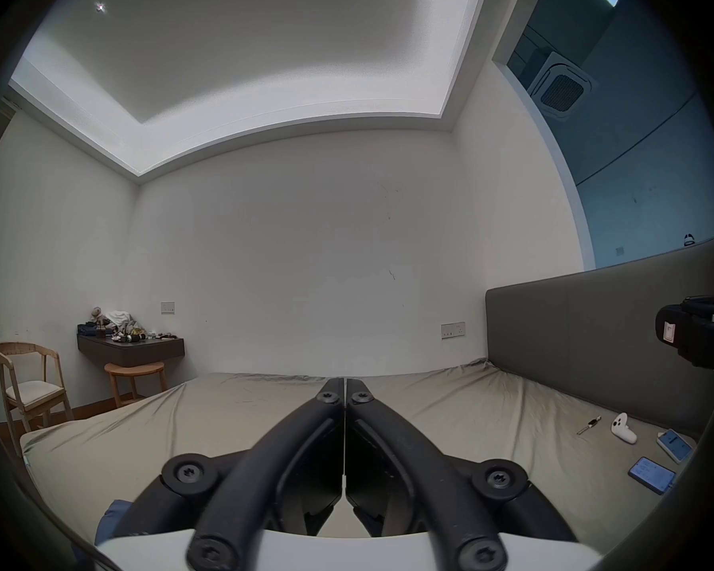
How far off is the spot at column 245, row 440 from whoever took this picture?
Around 613 millimeters.
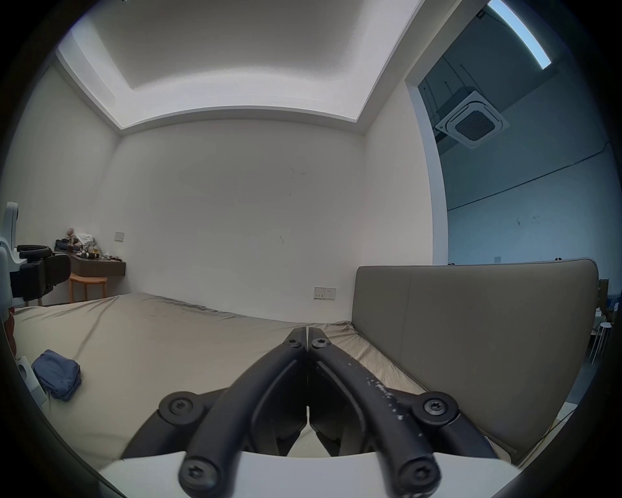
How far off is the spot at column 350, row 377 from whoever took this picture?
Around 60 millimeters.
